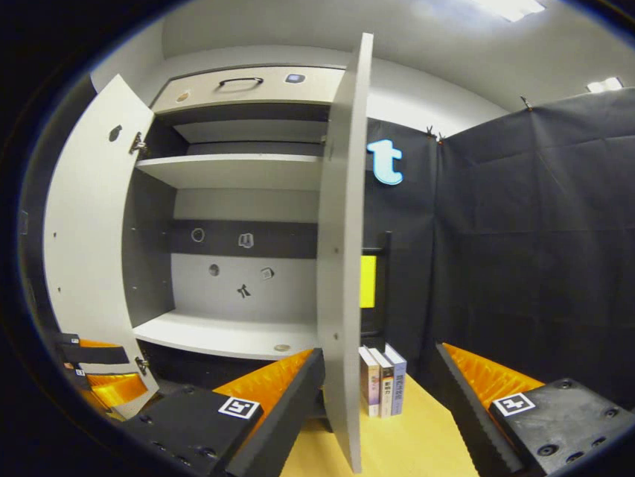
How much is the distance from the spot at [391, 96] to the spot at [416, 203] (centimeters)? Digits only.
90.3
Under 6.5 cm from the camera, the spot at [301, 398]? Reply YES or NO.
NO
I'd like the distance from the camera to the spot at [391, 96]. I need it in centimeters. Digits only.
129.0
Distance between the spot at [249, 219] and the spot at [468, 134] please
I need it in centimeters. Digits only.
116.5
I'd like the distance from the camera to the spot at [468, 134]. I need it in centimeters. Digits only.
96.8
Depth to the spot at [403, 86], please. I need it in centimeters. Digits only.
132.1
